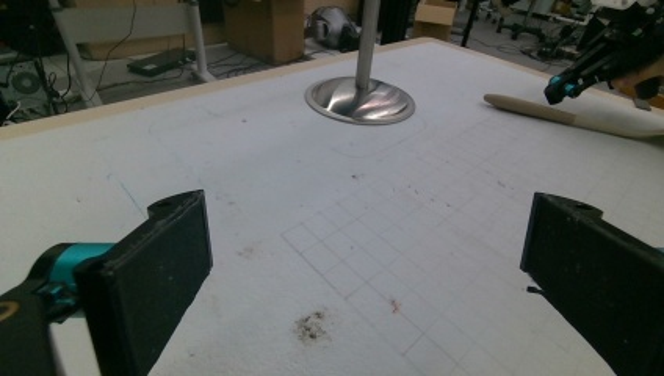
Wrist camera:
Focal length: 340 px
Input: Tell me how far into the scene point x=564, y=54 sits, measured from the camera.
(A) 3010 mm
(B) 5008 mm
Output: (A)
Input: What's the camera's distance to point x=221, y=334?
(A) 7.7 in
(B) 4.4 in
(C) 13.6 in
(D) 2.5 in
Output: (A)
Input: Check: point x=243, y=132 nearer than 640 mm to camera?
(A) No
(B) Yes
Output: (B)
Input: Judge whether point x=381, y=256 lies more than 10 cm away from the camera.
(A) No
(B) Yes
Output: (B)
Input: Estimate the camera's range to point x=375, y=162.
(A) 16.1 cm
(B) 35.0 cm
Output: (B)
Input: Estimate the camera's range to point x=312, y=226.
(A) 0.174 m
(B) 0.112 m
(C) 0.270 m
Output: (C)
